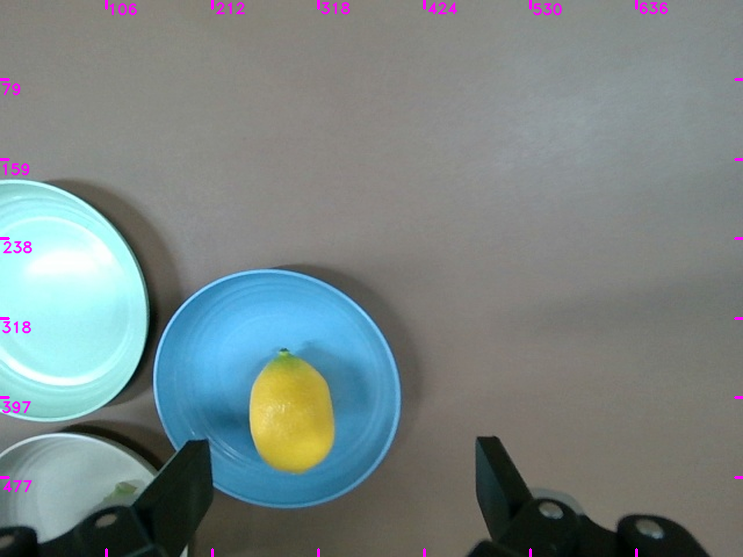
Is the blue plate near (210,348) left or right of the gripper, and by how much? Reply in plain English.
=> 0.123 m to the left to line up with the blue plate near (210,348).
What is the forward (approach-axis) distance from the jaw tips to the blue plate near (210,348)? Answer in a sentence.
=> It's 0.208 m.
